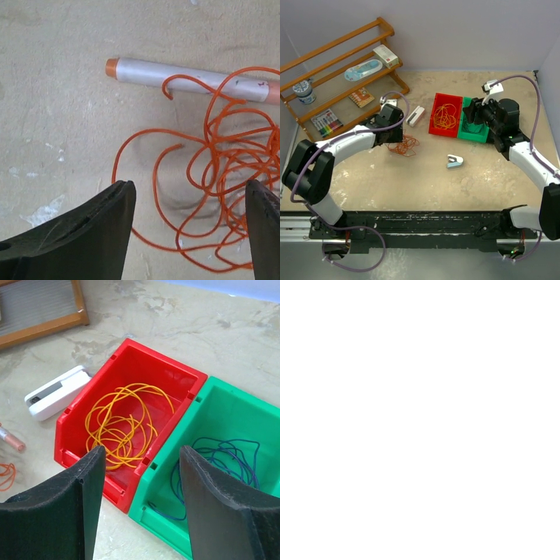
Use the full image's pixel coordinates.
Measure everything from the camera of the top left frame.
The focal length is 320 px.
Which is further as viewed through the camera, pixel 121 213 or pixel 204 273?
pixel 204 273

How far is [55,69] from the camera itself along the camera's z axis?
0.648ft

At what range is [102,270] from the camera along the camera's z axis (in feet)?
0.345

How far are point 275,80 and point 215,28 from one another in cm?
4.7

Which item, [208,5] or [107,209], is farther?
[208,5]

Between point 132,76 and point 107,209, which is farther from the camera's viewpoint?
point 132,76

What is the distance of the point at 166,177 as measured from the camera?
201 mm

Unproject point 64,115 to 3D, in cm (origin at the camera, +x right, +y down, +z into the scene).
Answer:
(-4.4, -1.5, 20.2)

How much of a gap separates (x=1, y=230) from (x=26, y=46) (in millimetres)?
117

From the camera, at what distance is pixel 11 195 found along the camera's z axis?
21.8 centimetres

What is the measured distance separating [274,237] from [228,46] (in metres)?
0.126

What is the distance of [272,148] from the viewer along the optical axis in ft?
0.606

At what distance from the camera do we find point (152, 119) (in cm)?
19.5

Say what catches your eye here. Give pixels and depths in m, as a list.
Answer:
- silver marker [213, 82]: 0.176 m

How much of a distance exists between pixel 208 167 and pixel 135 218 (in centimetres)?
5.7

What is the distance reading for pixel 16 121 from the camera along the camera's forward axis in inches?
8.17

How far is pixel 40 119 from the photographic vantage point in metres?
0.205

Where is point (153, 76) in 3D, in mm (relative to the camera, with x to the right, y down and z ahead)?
(8, -36, 181)
